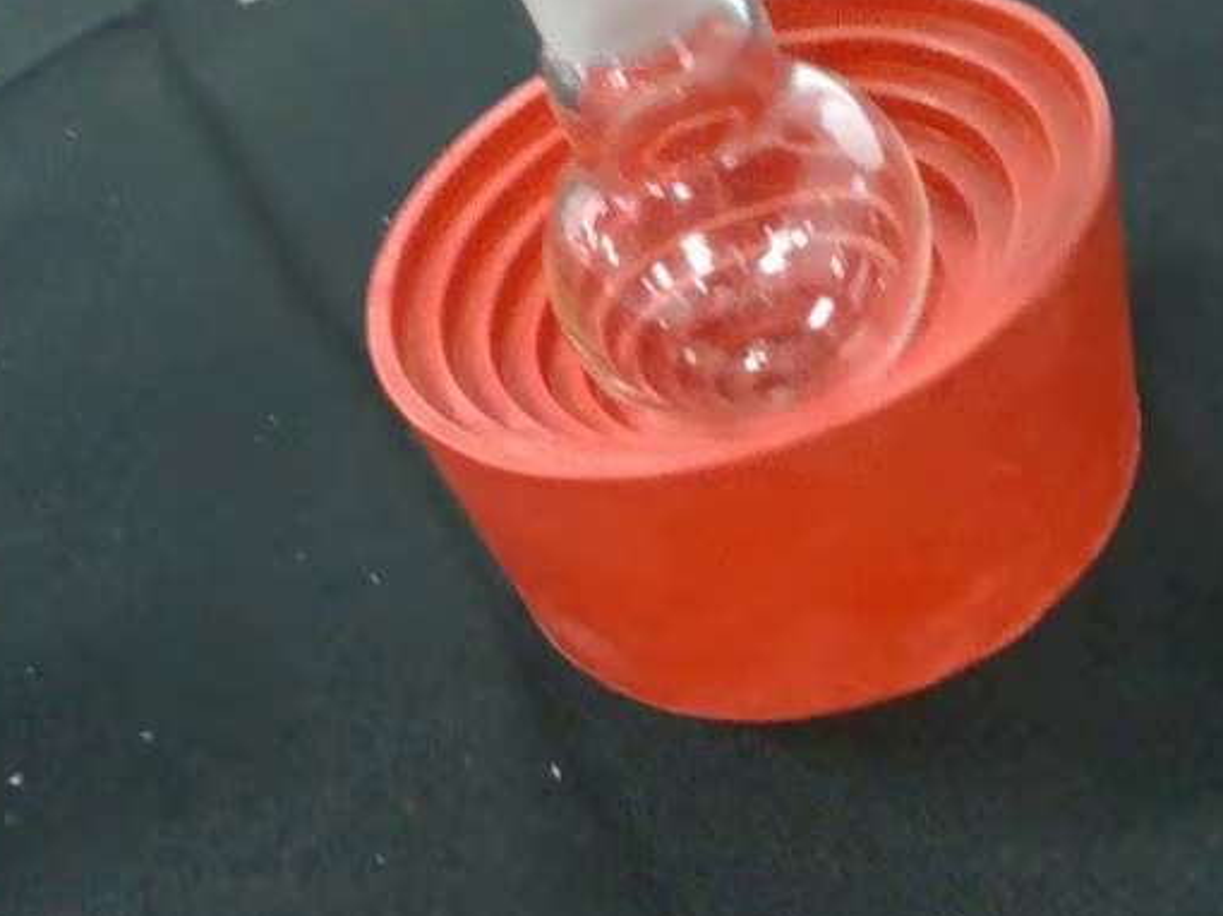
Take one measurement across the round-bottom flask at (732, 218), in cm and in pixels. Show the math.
Actual size ≈ 4.8 cm
Edge pixels: (562, 327), (886, 122)
Apparent size = √((886 - 562)² + (327 - 122)²) = 383 px
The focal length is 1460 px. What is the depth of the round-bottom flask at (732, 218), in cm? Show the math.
Depth = focal length · actual size / apparent size = 1460 · 4.8 / 383 = 18.3 cm
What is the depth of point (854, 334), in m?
0.18
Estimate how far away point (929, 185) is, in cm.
19.5
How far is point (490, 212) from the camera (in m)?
0.21
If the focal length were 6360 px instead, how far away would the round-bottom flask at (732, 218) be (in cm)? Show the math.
Depth = focal length · actual size / apparent size = 6360 · 4.8 / 383 = 79.7 cm
